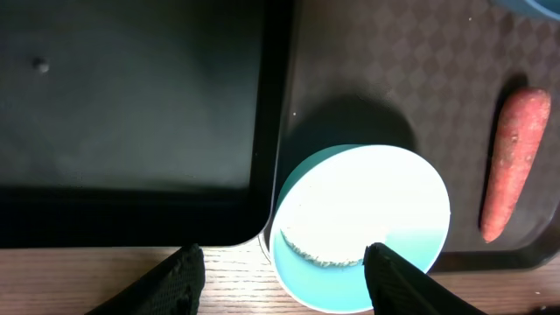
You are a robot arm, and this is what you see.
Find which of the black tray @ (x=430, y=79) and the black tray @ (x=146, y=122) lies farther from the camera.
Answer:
The black tray @ (x=430, y=79)
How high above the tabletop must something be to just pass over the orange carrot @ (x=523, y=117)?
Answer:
Roughly 1.6 centimetres
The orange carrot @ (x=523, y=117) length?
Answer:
Roughly 12.8 centimetres
